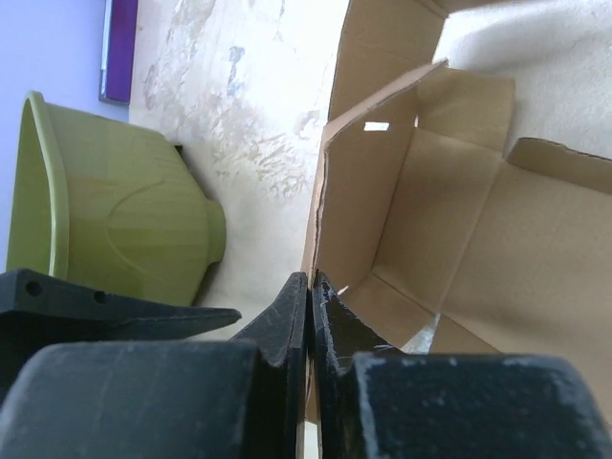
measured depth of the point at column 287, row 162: 14 in
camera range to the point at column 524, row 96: 8 in
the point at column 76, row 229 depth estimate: 12 in
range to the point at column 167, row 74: 22 in
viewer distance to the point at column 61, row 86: 25 in
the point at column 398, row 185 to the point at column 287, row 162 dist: 5 in
